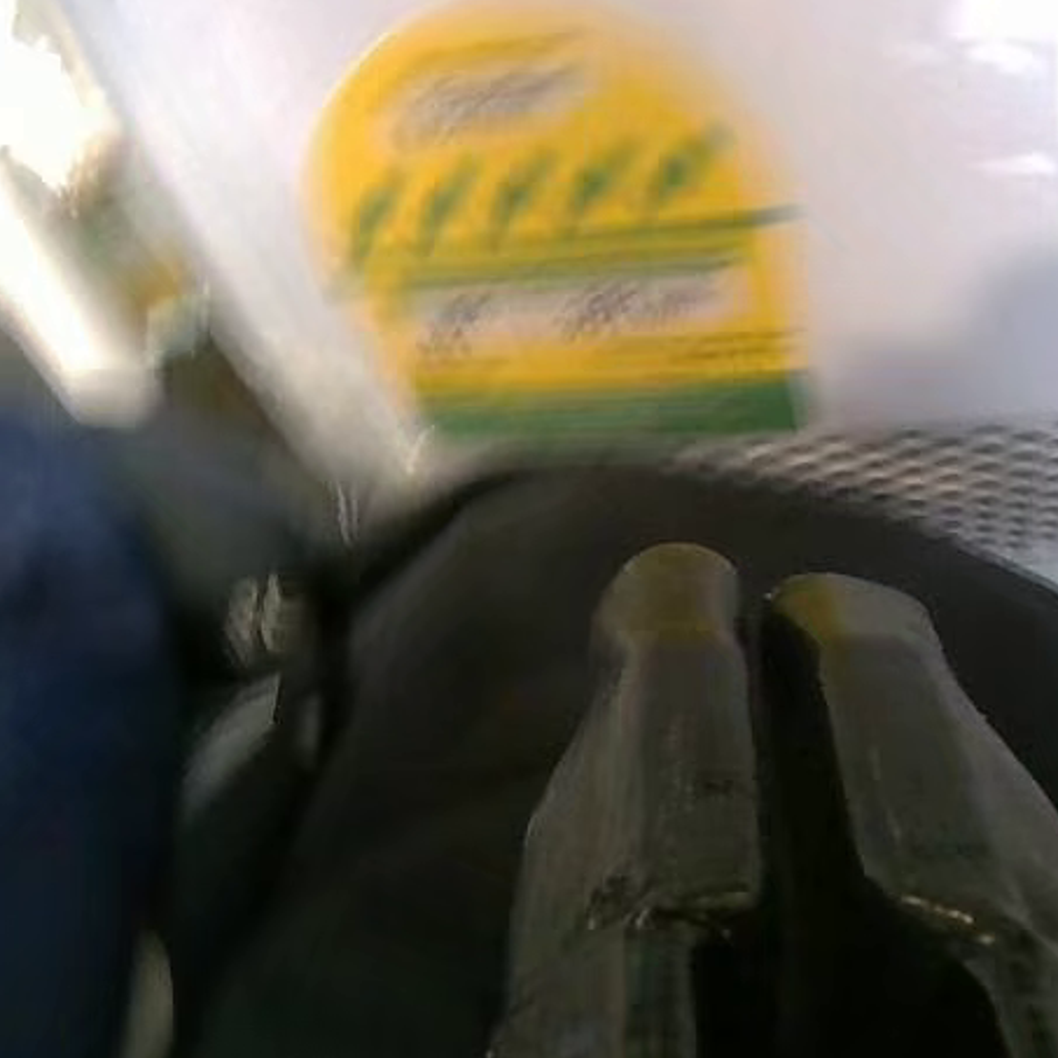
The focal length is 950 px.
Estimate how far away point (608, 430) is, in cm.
16.8
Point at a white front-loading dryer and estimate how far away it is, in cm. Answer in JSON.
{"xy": [1033, 148], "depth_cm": 12.6}
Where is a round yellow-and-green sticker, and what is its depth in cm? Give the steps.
Location: (564, 218)
Endpoints: (319, 222), (791, 214)
Span in pixels = √((791 - 319)² + (222 - 214)²) = 472 px
Real span ≈ 7.4 cm
Distance = focal length · real span / span in pixels = 950 · 7.4 / 472 = 14.9 cm
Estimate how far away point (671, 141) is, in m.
0.131
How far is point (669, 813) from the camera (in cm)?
5.6
